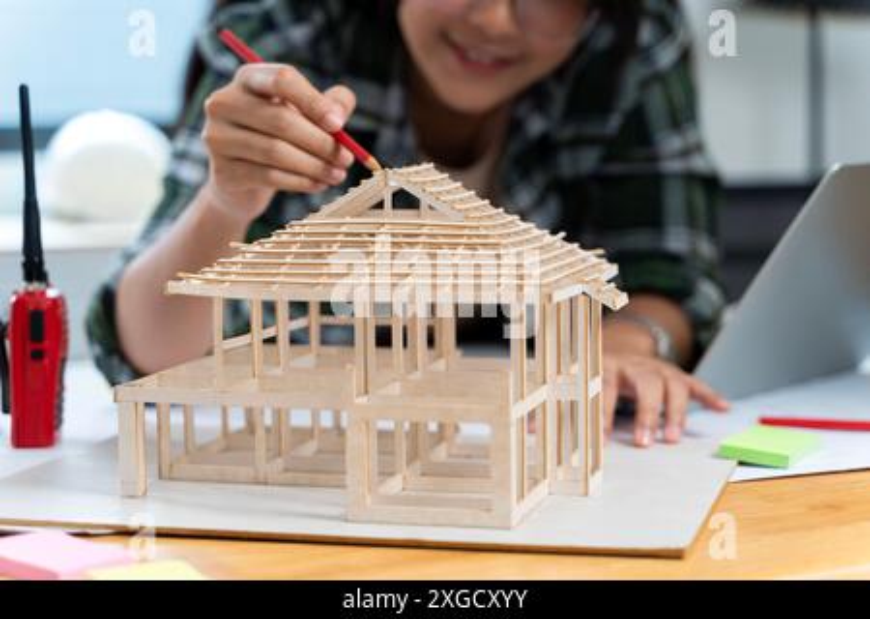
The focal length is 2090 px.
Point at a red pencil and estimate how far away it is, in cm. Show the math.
Location: (337, 136)
Edge pixels: (221, 31), (381, 169)
Apparent span = √((381 - 221)² + (169 - 31)²) = 211 px
Real span ≈ 15.3 cm
Distance from the camera = focal length × real span / apparent span = 2090 × 15.3 / 211 = 151.5 cm
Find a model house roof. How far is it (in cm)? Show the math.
Location: (406, 250)
Edge pixels: (167, 289), (615, 265)
Apparent span = √((615 - 167)² + (289 - 265)²) = 449 px
Real span ≈ 28.5 cm
Distance from the camera = focal length × real span / apparent span = 2090 × 28.5 / 449 = 132.7 cm
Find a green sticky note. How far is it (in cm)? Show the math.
Location: (768, 445)
Edge pixels: (720, 447), (820, 443)
Apparent span = √((820 - 720)² + (447 - 443)²) = 100 px
Real span ≈ 7.1 cm
Distance from the camera = focal length × real span / apparent span = 2090 × 7.1 / 100 = 148.4 cm
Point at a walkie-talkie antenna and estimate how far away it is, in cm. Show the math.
Location: (29, 200)
Edge pixels: (22, 84), (35, 283)
Apparent span = √((35 - 22)² + (283 - 84)²) = 199 px
Real span ≈ 14.7 cm
Distance from the camera = focal length × real span / apparent span = 2090 × 14.7 / 199 = 154.4 cm
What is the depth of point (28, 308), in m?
1.545
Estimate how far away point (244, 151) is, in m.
1.547
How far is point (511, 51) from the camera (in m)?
1.919
